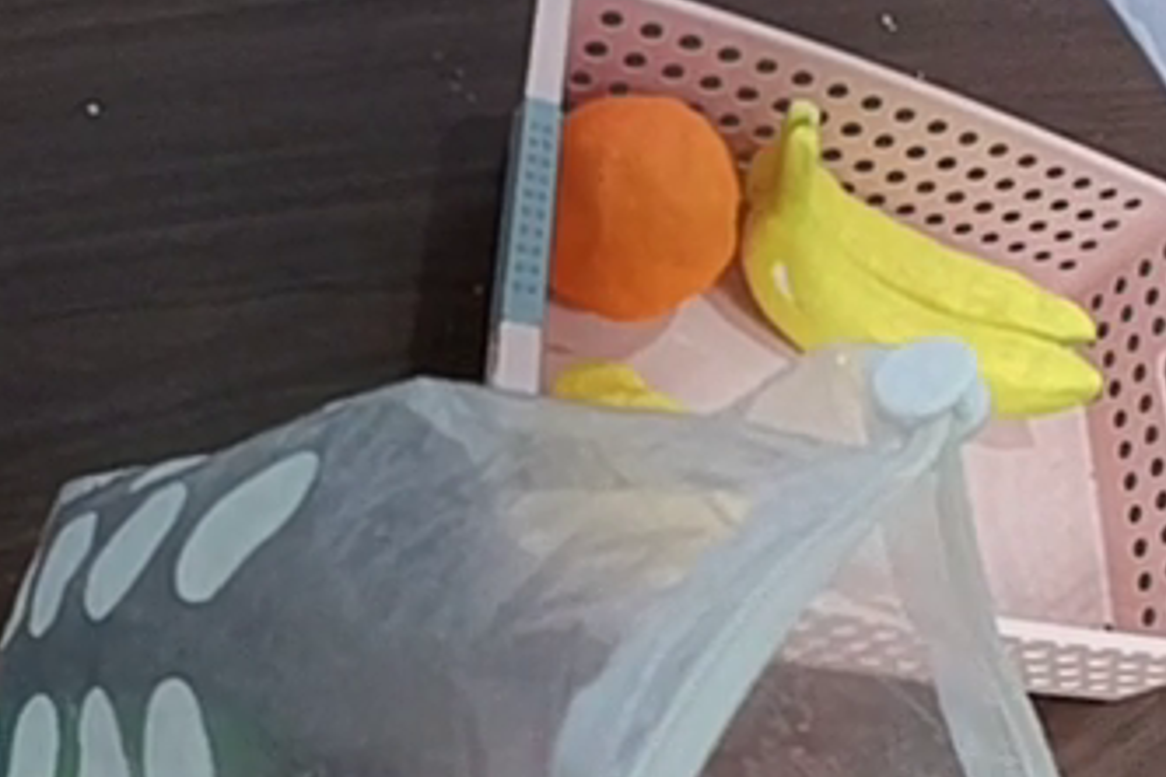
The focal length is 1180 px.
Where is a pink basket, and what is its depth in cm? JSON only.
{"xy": [1125, 516], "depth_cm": 44.5}
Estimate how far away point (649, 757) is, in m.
0.092
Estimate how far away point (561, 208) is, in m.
0.372
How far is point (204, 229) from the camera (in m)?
0.385
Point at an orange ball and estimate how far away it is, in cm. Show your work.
Position in the image: (649, 176)
Edges: (646, 96), (646, 316)
Apparent span = 316 − 96 = 220 px
Actual span ≈ 7.3 cm
Depth = focal length × actual span / apparent span = 1180 × 7.3 / 220 = 39.2 cm
